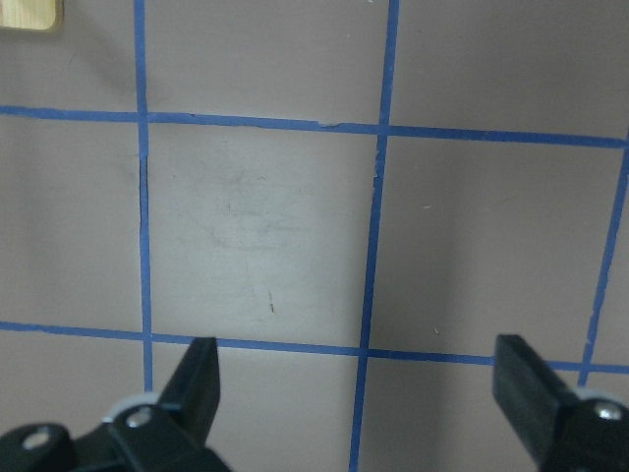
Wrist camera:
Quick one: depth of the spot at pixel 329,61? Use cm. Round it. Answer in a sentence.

The camera sees the spot at pixel 329,61 at a depth of 44 cm.

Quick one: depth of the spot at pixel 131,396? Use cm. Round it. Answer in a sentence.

The camera sees the spot at pixel 131,396 at a depth of 52 cm.

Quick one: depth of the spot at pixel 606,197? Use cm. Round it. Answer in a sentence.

The camera sees the spot at pixel 606,197 at a depth of 45 cm.

